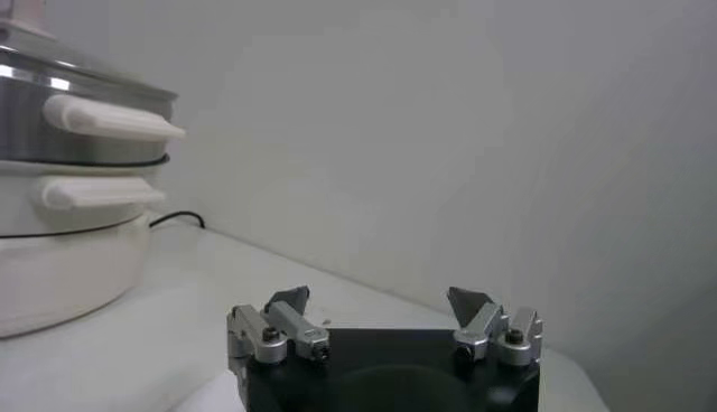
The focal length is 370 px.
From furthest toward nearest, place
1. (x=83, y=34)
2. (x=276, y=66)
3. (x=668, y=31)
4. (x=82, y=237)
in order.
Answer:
(x=83, y=34) → (x=276, y=66) → (x=668, y=31) → (x=82, y=237)

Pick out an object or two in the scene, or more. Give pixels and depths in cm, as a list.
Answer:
- steamer (66, 134): 26.8 cm

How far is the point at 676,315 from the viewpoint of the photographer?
1.550ft

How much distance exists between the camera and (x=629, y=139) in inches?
18.15

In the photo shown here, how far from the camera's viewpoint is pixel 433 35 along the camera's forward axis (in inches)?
20.19

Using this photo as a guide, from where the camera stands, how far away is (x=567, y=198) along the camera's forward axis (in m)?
0.489

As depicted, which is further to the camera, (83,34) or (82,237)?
(83,34)

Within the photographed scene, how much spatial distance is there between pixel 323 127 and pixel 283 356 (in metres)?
0.475

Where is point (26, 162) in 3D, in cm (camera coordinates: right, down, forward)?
(-23.3, -3.1, 25.2)

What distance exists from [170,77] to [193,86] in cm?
4.9

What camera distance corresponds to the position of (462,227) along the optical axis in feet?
1.747

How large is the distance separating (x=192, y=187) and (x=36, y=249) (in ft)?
1.261

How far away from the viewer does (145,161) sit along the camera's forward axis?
0.350 m

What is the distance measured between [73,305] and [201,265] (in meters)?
0.195

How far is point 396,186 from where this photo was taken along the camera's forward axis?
55.2cm

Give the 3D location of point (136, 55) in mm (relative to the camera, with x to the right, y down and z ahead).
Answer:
(-407, -273, 653)

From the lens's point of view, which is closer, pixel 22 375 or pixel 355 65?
pixel 22 375

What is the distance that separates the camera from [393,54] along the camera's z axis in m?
0.533
